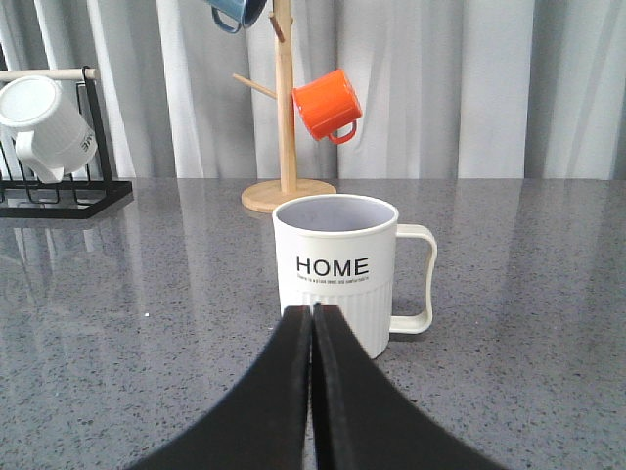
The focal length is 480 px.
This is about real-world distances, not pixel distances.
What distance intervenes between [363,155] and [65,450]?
577 mm

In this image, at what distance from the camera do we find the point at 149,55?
2.503 ft

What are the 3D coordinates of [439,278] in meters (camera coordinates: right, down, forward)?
(0.116, 0.049, 0.432)

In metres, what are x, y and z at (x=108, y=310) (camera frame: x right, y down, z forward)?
(-0.165, 0.071, 0.396)

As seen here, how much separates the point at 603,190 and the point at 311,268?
54.8 centimetres

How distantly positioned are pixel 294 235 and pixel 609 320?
9.86 inches

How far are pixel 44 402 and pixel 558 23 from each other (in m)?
0.714

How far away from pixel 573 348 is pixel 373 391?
309 millimetres

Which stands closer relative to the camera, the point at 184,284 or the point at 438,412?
the point at 438,412

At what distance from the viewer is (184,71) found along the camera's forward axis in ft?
2.394

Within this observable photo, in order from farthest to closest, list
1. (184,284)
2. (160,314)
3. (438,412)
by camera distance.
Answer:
(184,284)
(160,314)
(438,412)

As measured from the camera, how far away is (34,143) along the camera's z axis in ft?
1.816

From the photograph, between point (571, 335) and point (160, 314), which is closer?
point (571, 335)

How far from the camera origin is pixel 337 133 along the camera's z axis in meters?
0.685

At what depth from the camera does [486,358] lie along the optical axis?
1.055ft

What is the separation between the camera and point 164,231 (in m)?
0.565

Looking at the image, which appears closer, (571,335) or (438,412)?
(438,412)

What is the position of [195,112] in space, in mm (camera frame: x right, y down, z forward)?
(-180, -175, 759)

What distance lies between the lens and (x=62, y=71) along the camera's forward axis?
615mm

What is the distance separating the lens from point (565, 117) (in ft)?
2.251

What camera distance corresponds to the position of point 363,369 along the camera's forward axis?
0.274ft

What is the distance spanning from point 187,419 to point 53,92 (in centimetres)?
44.8

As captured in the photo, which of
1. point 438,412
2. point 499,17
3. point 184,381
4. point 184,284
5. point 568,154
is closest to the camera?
point 438,412
